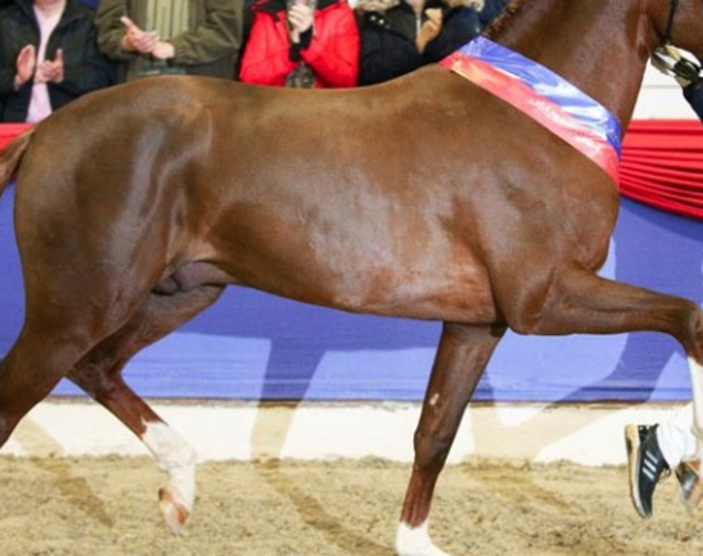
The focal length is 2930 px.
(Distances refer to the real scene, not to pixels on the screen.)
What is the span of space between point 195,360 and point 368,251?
142 inches

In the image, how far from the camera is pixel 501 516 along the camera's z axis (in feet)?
33.7

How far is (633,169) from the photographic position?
38.4ft

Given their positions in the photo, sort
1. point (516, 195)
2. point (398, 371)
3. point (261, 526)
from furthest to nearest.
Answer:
point (398, 371)
point (261, 526)
point (516, 195)

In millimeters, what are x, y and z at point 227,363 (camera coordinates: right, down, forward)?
(-509, 352, 12044)

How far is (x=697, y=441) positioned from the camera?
27.5 ft

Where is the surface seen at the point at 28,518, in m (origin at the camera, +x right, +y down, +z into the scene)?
(-1.14, 0.85, 10.32)

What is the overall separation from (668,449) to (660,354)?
321 centimetres

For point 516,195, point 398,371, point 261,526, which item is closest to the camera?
point 516,195

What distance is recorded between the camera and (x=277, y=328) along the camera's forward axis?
12019 mm

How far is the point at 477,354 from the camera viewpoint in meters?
9.11

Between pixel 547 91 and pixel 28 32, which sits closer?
pixel 547 91

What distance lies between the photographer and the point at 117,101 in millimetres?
8821

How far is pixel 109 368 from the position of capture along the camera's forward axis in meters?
9.43

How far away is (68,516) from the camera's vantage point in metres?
10.4

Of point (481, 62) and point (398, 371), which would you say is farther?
point (398, 371)

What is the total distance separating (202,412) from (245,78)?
203 cm

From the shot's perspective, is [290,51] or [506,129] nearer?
[506,129]

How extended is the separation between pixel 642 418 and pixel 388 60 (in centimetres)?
228

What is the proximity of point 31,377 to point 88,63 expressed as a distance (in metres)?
5.24

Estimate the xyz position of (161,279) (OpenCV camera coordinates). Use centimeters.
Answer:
(-58, 0, 900)

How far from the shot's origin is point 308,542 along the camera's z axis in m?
9.80

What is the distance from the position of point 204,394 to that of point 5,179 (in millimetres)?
3182
